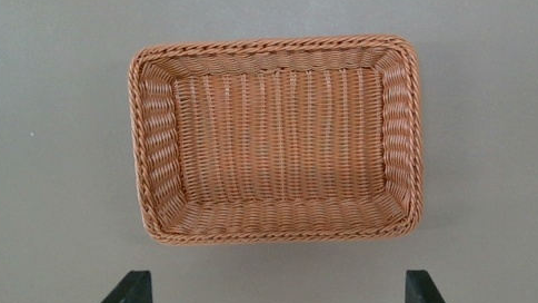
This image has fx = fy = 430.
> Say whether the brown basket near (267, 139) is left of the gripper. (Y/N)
Y
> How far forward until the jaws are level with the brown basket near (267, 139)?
Estimated 40.7 centimetres.
